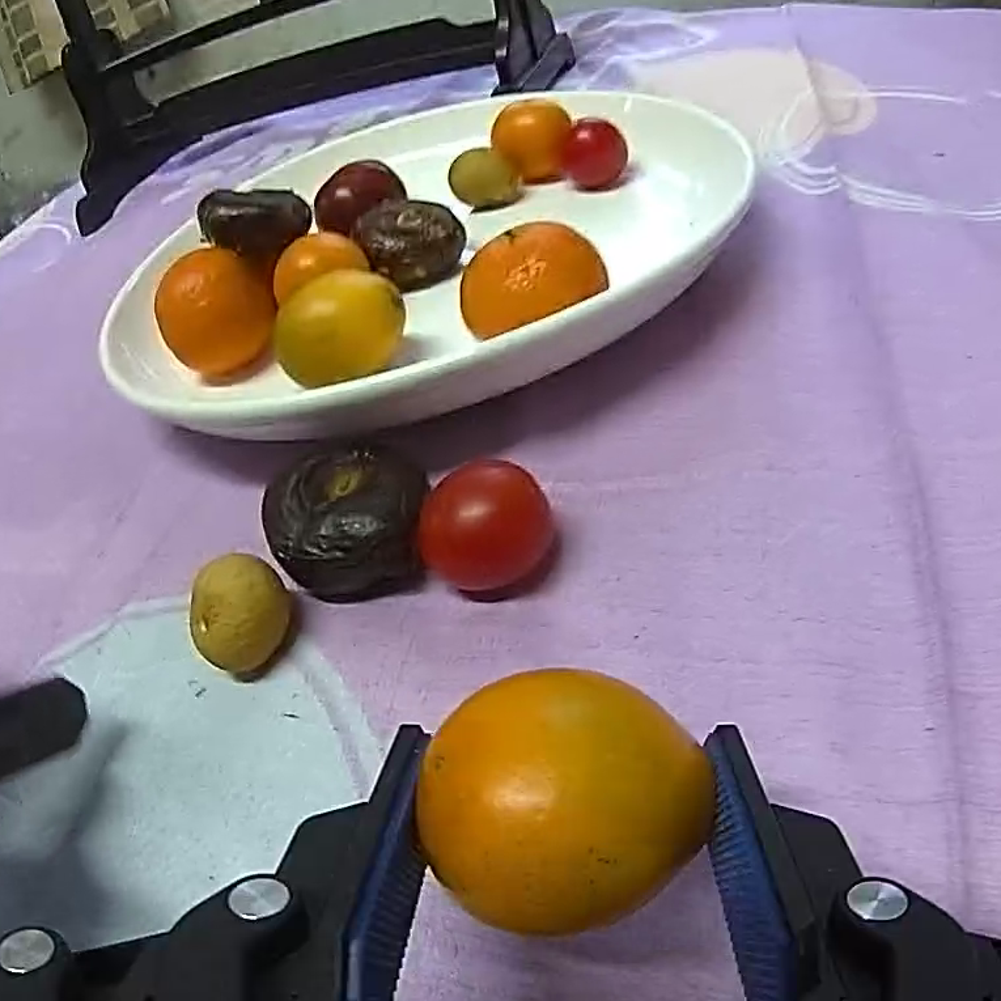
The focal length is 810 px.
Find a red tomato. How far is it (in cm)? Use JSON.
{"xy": [484, 525], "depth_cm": 17.6}
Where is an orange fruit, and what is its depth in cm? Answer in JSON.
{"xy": [559, 801], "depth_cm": 9.5}
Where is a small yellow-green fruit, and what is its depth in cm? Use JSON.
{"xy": [237, 610], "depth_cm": 17.4}
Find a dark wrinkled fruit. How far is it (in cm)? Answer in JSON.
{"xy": [343, 518], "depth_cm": 18.6}
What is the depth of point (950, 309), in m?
0.222
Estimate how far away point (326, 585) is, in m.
0.189
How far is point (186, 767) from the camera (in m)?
0.169
